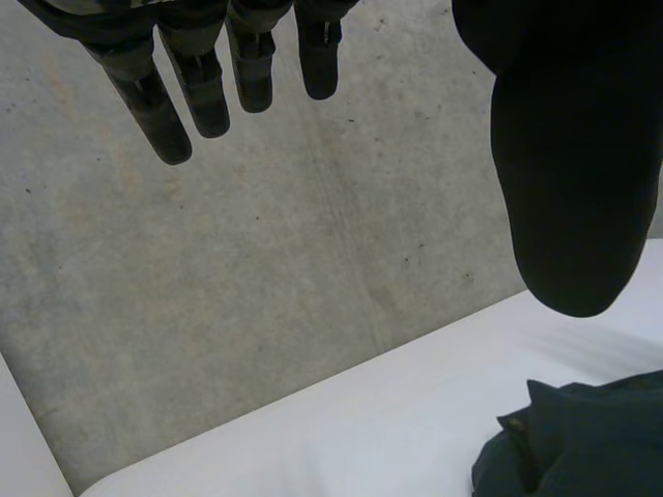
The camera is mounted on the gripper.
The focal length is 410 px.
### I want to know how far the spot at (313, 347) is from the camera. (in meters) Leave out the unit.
0.737

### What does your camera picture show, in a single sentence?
It shows the dark fingers of a robotic hand above a plain concrete-like surface and a smooth pale one, with a dark crumpled item in a corner.

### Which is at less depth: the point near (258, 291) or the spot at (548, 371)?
spot at (548, 371)

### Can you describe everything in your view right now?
My dark robotic fingers reach in from the top of the view, with four slim ones on the left and a thicker one on the right. Beyond them is a mottled, concrete-like surface bordered by smooth, pale surfaces. A dark, crumpled item that looks like fabric sits in the bottom right corner.

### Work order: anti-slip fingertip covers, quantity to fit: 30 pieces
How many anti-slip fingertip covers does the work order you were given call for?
30 pieces

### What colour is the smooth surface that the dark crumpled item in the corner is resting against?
It is white.

